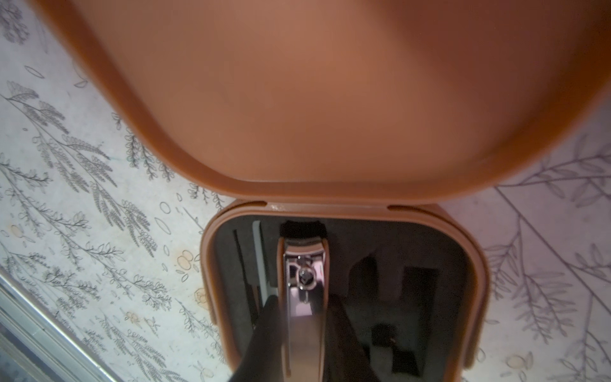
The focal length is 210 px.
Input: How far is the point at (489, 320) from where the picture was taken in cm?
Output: 9.6
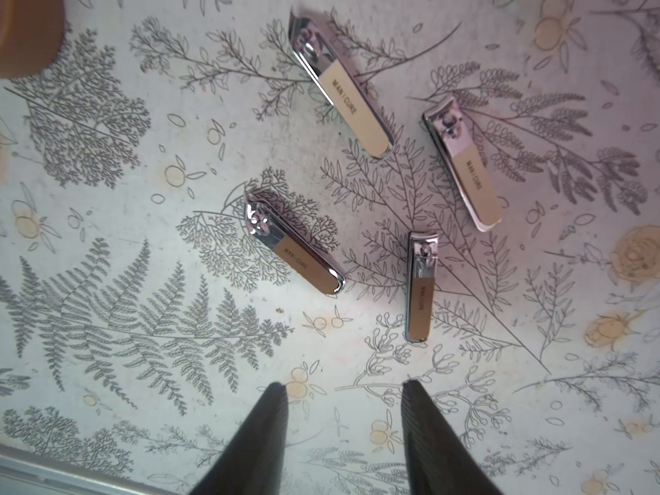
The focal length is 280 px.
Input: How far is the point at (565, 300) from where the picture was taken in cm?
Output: 13.5
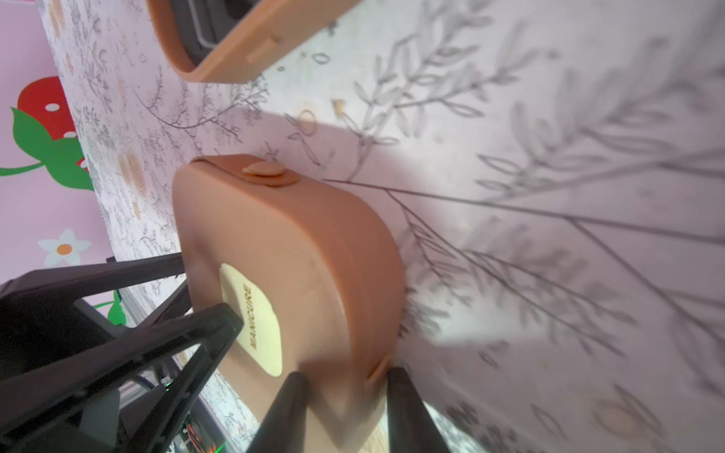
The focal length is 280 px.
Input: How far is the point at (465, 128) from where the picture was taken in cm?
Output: 6.3
